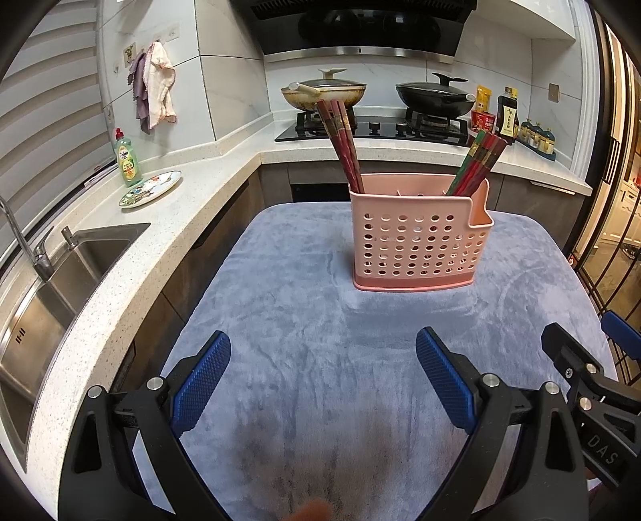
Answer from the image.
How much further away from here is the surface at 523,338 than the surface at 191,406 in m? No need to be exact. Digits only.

0.16

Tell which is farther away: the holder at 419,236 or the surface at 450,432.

holder at 419,236

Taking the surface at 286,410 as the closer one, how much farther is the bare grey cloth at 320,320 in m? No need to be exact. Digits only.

0.09

